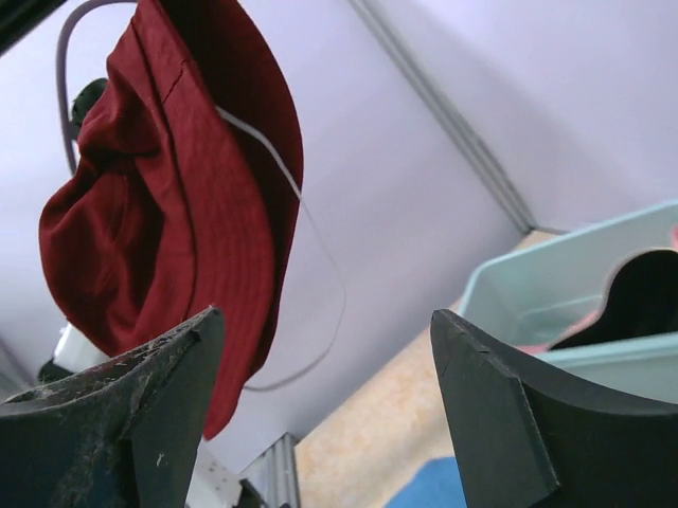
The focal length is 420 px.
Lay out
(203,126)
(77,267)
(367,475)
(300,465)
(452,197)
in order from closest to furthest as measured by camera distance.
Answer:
(203,126) < (77,267) < (367,475) < (300,465) < (452,197)

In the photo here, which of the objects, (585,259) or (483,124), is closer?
(585,259)

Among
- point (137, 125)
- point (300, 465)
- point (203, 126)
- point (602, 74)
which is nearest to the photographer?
point (203, 126)

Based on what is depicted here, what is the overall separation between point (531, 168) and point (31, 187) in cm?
95.6

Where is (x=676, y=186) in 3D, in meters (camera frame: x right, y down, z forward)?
(0.452, -0.095, 0.550)

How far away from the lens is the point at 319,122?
85.4 centimetres

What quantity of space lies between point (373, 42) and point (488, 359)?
0.880m

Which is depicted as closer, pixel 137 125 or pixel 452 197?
pixel 137 125

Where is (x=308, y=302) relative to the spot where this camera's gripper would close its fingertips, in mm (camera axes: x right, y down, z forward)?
(-62, 78, 767)

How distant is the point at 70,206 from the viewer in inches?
10.25

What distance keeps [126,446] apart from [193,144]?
0.567ft

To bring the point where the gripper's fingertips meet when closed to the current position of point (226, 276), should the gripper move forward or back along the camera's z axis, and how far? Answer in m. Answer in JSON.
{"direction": "forward", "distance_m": 0.084}

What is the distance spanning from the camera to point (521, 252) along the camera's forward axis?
58.5 centimetres

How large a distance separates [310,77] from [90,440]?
86.4 cm

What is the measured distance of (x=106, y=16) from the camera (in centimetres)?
75.8

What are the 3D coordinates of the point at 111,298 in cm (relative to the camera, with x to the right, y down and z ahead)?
(-15.0, 2.7, 27.3)

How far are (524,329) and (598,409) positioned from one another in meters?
0.632

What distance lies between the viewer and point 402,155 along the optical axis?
2.934ft

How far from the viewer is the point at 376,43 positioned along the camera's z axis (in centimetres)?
84.5

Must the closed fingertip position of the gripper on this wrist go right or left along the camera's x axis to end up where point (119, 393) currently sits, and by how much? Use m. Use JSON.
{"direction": "left", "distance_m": 0.037}

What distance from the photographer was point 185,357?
0.356 feet

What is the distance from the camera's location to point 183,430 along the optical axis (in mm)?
108

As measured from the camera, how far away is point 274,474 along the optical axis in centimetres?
86.1

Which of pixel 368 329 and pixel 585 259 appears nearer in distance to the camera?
pixel 585 259

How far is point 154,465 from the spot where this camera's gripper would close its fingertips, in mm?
74

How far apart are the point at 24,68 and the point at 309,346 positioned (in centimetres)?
76.1

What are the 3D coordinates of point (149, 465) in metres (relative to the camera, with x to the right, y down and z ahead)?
(-0.041, 0.045, 0.088)
